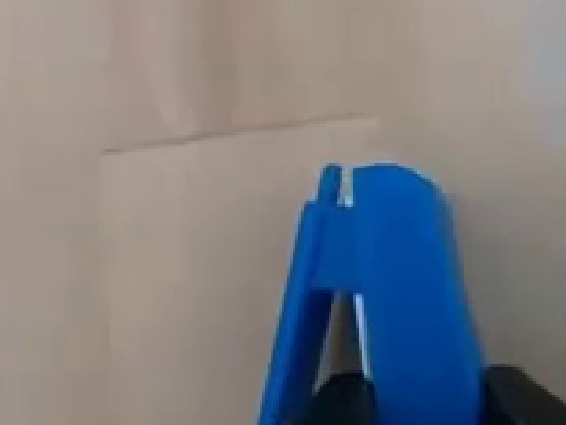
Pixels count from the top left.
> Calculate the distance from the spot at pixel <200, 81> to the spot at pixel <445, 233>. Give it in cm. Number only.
3.9
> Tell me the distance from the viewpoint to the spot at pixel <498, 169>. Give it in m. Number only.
0.104
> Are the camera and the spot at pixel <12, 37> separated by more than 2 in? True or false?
True.
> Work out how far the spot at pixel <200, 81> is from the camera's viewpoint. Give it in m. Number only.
0.117
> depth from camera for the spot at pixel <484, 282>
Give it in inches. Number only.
4.1
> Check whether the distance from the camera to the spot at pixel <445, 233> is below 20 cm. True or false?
True.
